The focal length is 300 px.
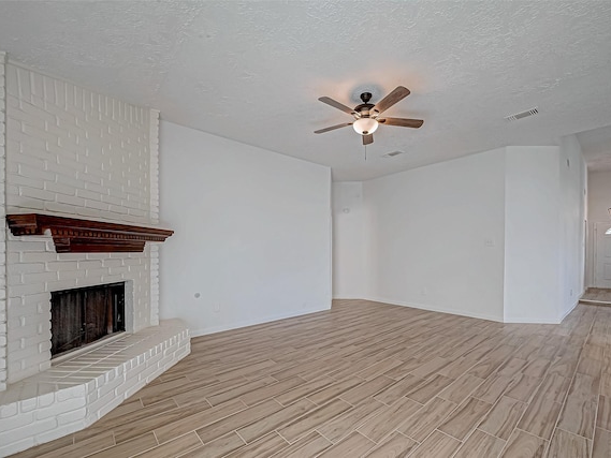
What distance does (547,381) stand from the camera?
8.84 ft

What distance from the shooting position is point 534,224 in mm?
4656

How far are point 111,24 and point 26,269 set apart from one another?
6.38ft

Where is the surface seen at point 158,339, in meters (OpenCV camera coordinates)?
(-1.49, 1.13, 3.07)

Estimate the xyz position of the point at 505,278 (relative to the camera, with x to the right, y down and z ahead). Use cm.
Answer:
(329, 81, 476)

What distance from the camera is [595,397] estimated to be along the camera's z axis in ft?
7.88

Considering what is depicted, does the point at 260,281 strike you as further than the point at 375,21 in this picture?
Yes

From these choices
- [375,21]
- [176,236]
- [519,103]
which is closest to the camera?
[375,21]

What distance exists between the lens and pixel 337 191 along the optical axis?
7.32 m

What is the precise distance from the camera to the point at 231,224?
14.8 feet

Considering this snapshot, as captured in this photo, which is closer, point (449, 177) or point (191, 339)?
point (191, 339)

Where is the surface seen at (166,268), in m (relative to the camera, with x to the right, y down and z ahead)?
(-1.76, 0.51, 3.84)

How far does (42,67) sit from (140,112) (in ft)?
3.17

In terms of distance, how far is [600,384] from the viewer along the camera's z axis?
2624 mm

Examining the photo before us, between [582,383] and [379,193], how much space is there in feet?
15.7

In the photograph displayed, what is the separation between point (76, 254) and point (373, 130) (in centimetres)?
306

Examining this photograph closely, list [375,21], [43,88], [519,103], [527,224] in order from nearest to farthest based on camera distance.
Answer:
[375,21]
[43,88]
[519,103]
[527,224]

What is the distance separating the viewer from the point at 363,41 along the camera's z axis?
87.4 inches

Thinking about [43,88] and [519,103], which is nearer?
[43,88]

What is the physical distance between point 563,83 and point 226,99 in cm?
333

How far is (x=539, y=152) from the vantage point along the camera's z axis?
463 centimetres

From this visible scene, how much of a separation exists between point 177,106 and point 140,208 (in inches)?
48.9

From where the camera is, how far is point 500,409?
7.38ft
